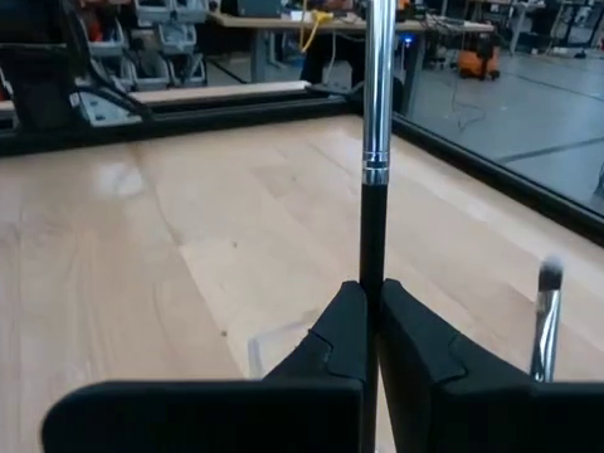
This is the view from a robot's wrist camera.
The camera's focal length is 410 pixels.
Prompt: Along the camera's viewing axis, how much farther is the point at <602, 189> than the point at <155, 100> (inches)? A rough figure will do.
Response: 70 in

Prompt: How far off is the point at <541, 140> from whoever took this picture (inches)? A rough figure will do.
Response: 118 in

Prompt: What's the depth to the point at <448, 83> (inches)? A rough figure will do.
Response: 166 in

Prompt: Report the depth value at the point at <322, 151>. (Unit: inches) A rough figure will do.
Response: 18 in

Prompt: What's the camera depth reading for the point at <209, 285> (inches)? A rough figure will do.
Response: 10 in

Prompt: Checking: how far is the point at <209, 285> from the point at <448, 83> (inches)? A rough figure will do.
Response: 179 in

